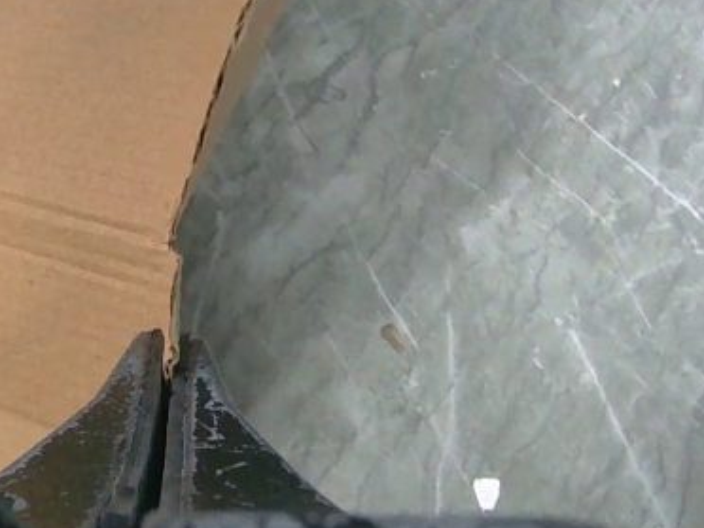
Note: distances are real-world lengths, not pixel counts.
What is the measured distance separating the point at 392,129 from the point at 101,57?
0.385 ft

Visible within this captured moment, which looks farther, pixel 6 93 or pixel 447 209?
pixel 447 209

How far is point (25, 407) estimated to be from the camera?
193 millimetres

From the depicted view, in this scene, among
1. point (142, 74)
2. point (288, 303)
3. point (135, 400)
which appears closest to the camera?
point (135, 400)

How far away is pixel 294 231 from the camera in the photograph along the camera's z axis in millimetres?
267

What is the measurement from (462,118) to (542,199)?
0.038 meters

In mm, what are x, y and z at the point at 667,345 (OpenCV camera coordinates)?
(100, 26, 285)

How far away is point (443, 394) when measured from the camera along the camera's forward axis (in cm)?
26.8

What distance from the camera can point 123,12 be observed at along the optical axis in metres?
0.190

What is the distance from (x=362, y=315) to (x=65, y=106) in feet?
0.395

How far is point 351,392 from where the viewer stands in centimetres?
26.2

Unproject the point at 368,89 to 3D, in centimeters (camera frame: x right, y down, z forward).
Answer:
(0.5, -5.9, 28.0)

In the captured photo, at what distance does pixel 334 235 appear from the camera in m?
0.270

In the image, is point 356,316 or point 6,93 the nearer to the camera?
point 6,93

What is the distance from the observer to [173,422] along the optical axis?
3.90 inches

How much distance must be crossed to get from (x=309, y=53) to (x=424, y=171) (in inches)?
2.19

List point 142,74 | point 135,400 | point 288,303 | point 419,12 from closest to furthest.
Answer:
point 135,400 < point 142,74 < point 288,303 < point 419,12

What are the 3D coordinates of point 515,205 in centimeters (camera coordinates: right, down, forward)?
(5.3, -2.0, 28.3)

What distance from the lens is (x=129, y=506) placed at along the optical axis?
0.074m

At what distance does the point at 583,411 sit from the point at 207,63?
0.169 metres

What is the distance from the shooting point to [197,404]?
0.104m

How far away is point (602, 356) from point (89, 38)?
188 mm

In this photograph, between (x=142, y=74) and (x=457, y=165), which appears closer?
(x=142, y=74)
